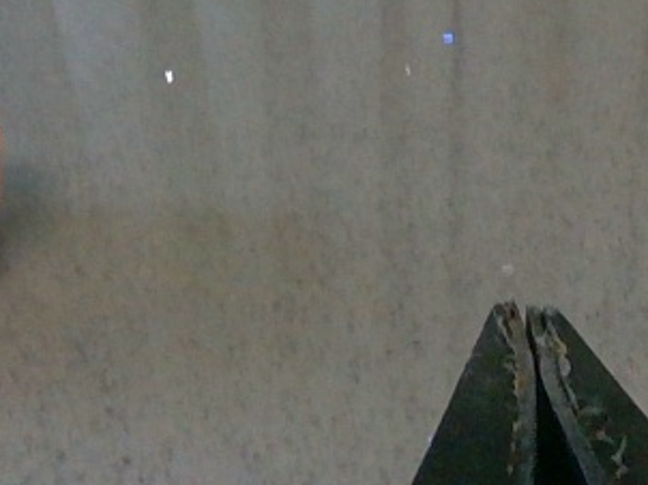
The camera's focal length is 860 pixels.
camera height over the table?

228 mm

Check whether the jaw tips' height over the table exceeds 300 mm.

no

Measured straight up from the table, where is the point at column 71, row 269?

0 mm

